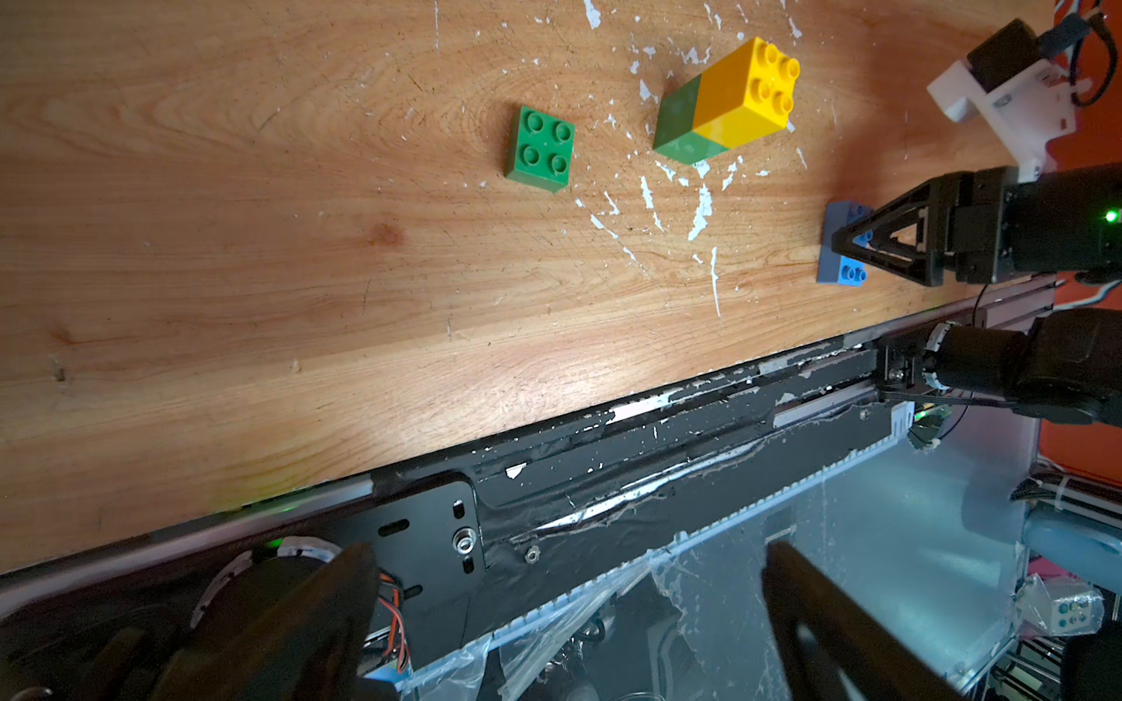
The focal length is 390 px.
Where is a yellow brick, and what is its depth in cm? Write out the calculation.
Pixel: (745, 96)
Endpoints: (700, 84), (793, 102)
Apparent span = √((793 − 700)² + (102 − 84)²) = 95 px
Physical span ≈ 4.9 cm
Distance = focal length × physical span ÷ apparent span = 390 × 4.9 ÷ 95 = 20.1 cm
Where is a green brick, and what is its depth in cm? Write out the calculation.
Pixel: (539, 156)
Endpoints: (510, 145), (571, 154)
Apparent span = √((571 − 510)² + (154 − 145)²) = 62 px
Physical span ≈ 3.4 cm
Distance = focal length × physical span ÷ apparent span = 390 × 3.4 ÷ 62 = 21.4 cm
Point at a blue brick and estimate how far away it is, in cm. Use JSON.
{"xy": [839, 271], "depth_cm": 32.7}
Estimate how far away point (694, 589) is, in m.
0.32
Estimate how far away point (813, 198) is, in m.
0.33
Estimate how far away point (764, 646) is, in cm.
37.0
